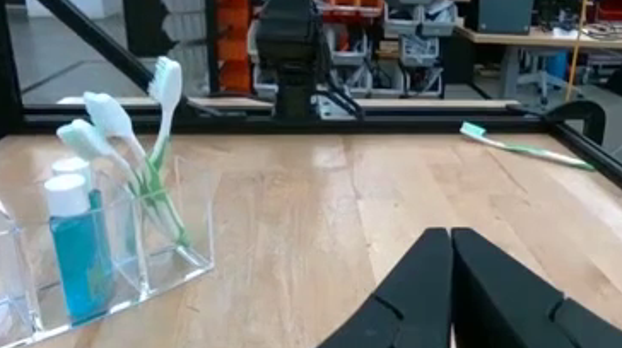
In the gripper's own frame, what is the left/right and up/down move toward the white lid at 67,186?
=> Left: 8.2 inches / down: 3.1 inches.
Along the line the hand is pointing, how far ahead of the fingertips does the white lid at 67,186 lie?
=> 8.1 inches.
